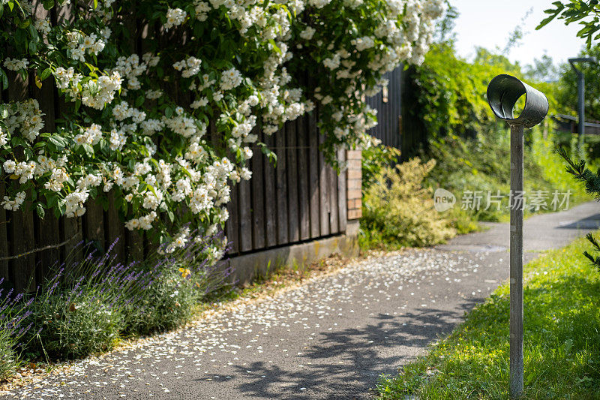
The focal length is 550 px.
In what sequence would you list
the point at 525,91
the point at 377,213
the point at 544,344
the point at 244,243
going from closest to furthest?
the point at 525,91 < the point at 544,344 < the point at 244,243 < the point at 377,213

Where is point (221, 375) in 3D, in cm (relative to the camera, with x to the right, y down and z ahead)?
(-47, 105, 330)

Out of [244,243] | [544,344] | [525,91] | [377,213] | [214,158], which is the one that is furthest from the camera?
[377,213]

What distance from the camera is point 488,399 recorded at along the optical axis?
2.71 metres

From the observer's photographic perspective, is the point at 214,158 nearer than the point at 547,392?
No

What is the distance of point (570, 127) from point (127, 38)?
24.5ft

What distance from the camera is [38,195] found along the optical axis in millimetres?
3859

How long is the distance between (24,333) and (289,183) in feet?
11.2

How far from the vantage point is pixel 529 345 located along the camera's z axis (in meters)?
3.38

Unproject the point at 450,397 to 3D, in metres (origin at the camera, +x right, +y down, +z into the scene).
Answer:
(0.75, 0.98, 2.73)

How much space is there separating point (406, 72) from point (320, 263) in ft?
20.4

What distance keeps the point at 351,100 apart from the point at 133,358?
3.99 metres

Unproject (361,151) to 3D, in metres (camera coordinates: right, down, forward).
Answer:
(0.91, -0.72, 8.13)

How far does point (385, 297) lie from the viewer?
17.2ft

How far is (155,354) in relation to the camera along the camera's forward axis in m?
3.65

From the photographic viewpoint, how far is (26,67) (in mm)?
3521

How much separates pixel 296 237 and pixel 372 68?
2.05 metres

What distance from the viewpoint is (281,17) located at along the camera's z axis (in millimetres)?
4742

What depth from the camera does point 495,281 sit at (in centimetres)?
579

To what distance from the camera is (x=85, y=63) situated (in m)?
3.62

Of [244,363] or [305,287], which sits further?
[305,287]

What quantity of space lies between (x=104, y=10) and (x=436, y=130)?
28.5 feet

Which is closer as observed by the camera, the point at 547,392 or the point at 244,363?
the point at 547,392
